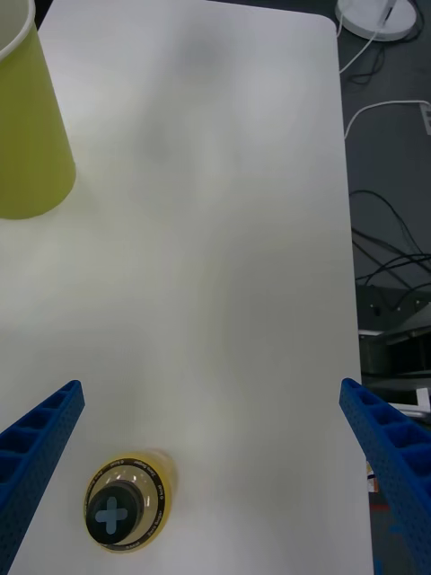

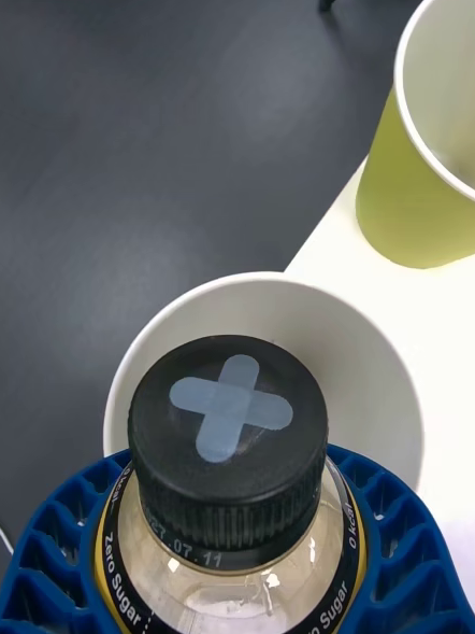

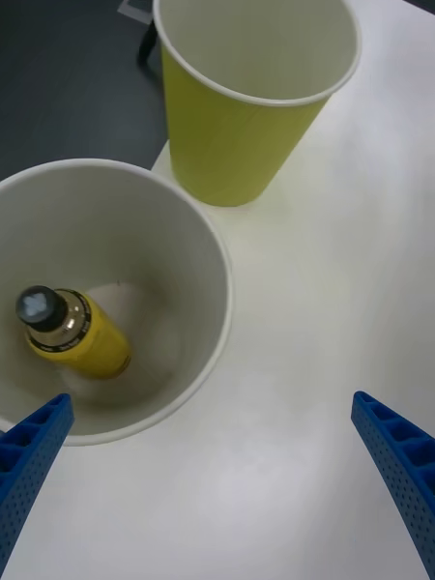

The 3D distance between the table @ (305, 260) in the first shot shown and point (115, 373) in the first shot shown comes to 0.304 meters.
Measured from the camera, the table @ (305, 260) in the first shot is 0.515 meters away.
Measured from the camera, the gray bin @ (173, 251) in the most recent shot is 0.374 meters away.
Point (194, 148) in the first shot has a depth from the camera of 0.592 meters.
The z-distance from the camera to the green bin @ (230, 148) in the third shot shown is 0.419 meters.
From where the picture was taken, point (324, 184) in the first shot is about 0.576 meters away.
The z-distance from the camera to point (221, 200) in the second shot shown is 1.311 meters.
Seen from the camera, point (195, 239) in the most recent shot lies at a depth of 0.321 meters.
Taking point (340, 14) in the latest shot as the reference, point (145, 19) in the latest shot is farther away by 1.215 meters.
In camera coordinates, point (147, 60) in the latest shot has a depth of 1.563 meters.
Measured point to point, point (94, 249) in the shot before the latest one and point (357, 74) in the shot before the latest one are 1.017 meters apart.
